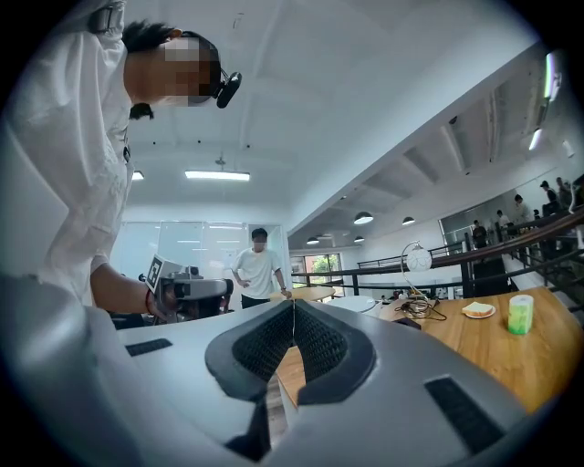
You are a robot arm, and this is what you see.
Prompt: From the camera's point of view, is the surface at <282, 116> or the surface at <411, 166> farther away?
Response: It's the surface at <411, 166>.

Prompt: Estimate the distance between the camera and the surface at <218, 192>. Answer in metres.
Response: Approximately 3.40m.

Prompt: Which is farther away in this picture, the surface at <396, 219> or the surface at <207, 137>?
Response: The surface at <396, 219>, it's more distant.

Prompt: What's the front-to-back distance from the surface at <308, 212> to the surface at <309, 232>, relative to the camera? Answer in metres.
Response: About 3.57m.

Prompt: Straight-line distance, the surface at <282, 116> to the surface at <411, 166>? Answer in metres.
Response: Just about 4.09m.

